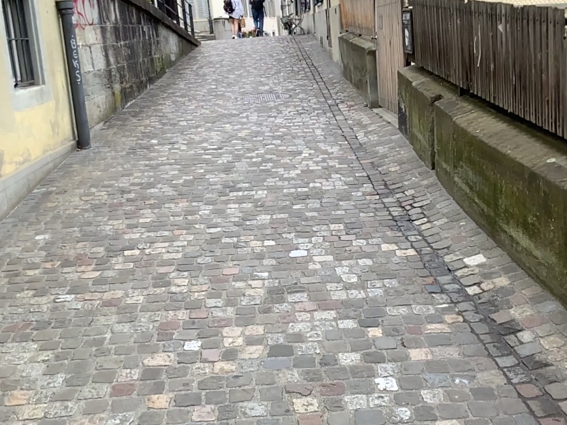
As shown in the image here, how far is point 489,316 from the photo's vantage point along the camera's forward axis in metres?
3.18

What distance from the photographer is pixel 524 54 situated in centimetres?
360

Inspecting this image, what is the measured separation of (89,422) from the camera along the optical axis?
260 centimetres

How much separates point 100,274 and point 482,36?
258cm

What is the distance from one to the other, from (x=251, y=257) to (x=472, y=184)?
1.36m

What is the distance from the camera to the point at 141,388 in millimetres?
2808

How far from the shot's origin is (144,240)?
4.51m

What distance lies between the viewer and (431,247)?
4.05 meters

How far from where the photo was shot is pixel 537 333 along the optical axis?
2969mm

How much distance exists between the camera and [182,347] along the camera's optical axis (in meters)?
3.11

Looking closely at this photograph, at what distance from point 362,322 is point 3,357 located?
1503mm

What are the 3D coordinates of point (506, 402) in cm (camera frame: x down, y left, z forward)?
(67, -78, 257)

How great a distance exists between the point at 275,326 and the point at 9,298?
54.6 inches

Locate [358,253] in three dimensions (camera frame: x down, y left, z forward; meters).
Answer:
(0.23, -0.42, 4.06)

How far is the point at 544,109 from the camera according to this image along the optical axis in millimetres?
3384

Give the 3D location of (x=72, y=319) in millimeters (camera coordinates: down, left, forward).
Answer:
(487, 962, 3433)
